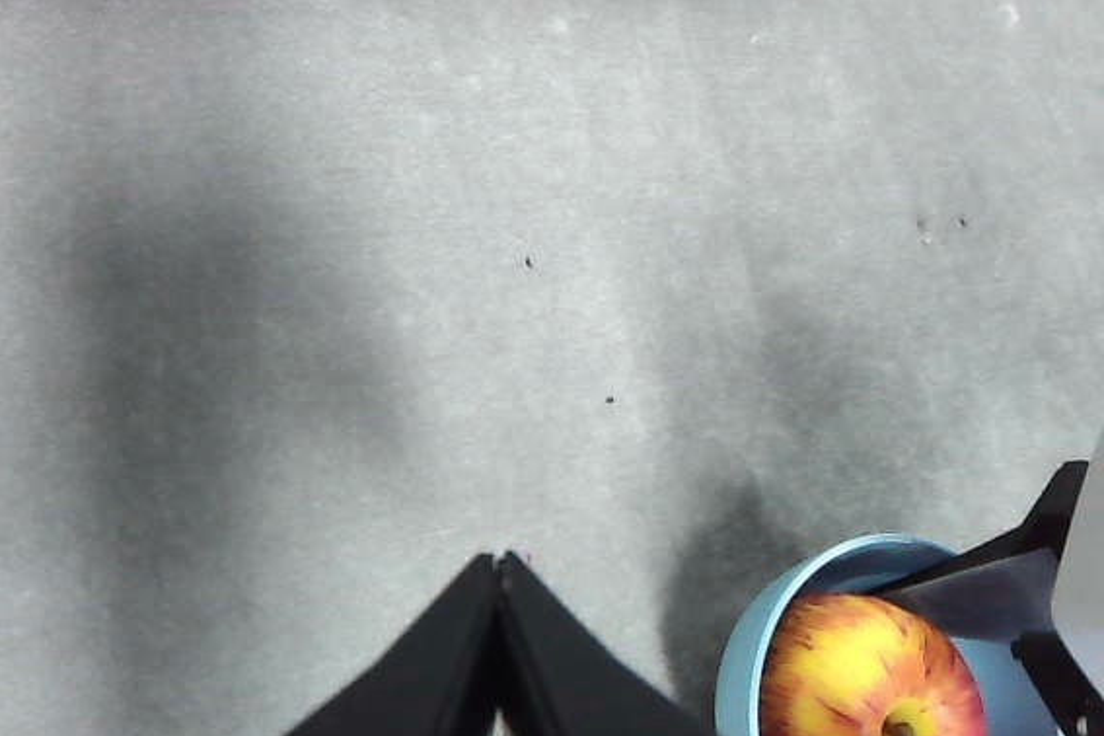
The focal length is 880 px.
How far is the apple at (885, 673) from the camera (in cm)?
26.8
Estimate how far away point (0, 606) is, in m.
0.261
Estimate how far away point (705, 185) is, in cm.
37.3
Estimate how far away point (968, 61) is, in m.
0.436
